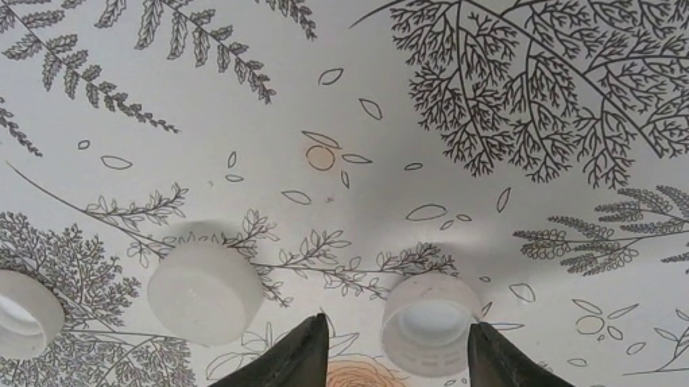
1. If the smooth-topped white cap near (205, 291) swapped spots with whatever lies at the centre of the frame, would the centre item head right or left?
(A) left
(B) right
A
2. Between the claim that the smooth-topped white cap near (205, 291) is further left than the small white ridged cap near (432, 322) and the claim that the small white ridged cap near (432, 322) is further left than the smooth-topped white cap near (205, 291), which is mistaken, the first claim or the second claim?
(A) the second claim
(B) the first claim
A
